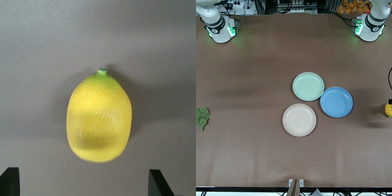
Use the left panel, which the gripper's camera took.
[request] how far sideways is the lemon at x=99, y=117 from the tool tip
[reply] The left/right gap between the gripper fingers and the lemon at x=99, y=117 measures 1.1 cm right.
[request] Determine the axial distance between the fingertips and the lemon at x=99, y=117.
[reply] The lemon at x=99, y=117 lies ahead of the gripper tips, along the gripper axis, by 2.6 cm.
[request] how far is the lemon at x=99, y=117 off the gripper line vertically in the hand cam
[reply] Relative to where the jaws point in the wrist view, the lemon at x=99, y=117 is 4.3 cm up.
